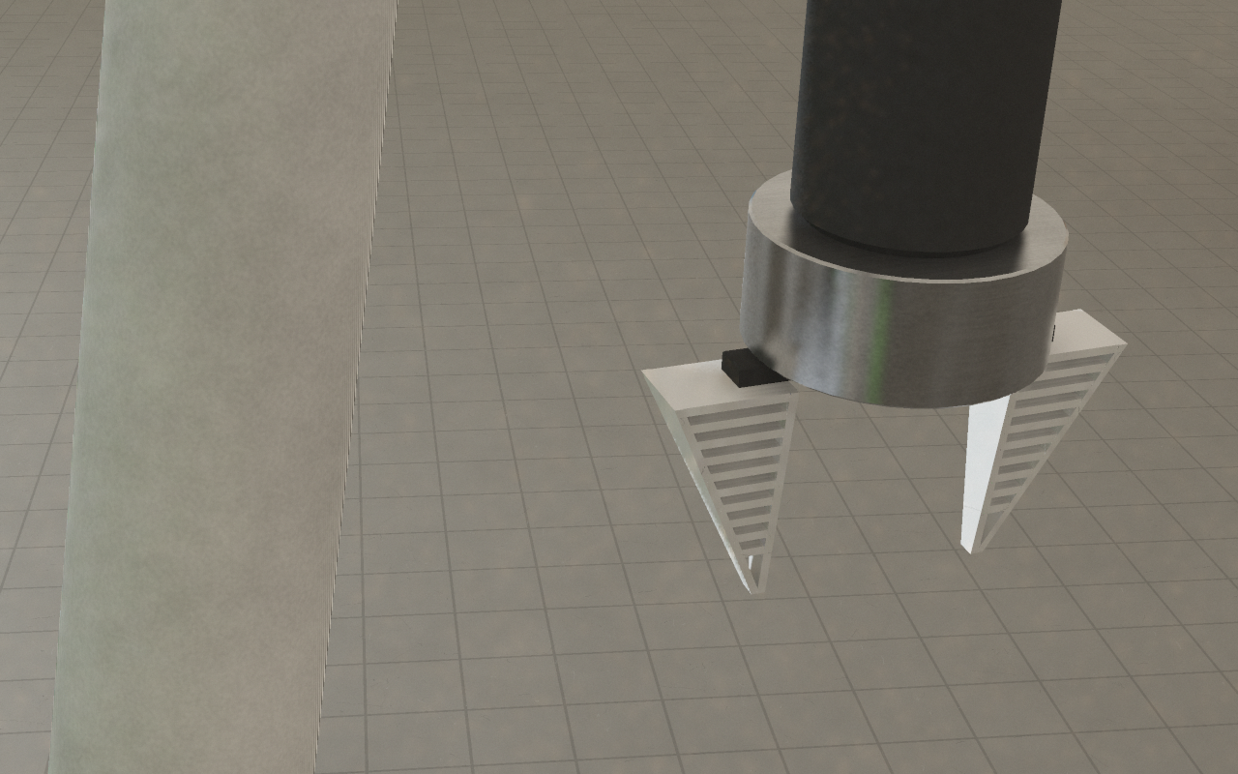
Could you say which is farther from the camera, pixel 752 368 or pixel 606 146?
pixel 606 146

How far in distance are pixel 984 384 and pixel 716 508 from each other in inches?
3.18

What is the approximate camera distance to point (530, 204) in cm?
161.5

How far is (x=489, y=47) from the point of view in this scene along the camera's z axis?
2.179 meters

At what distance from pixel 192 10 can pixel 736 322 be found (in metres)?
1.088

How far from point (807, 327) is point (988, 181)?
58 millimetres

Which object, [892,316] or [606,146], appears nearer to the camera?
[892,316]

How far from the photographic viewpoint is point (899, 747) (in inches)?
33.69

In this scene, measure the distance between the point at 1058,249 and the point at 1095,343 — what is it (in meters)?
0.058

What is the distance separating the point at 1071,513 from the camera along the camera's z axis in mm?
1084

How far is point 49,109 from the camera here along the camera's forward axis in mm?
1871

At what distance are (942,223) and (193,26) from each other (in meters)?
0.237

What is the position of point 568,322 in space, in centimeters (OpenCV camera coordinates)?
(-3.6, -4.6, 135.2)

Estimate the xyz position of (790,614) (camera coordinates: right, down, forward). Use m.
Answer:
(0.087, 0.116, 0.966)

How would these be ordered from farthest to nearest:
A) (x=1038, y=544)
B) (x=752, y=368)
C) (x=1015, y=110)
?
1. (x=1038, y=544)
2. (x=752, y=368)
3. (x=1015, y=110)

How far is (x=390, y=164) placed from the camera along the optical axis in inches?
67.63

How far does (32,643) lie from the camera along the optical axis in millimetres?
921

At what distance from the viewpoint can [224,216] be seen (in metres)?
0.289

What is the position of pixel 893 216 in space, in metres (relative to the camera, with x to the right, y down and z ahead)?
(0.068, -0.042, 0.471)

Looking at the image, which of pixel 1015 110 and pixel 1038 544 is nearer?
pixel 1015 110

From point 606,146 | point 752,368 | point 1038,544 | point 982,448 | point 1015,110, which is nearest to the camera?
point 1015,110

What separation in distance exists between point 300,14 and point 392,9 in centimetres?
2.2

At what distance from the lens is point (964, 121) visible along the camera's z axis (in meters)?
0.459
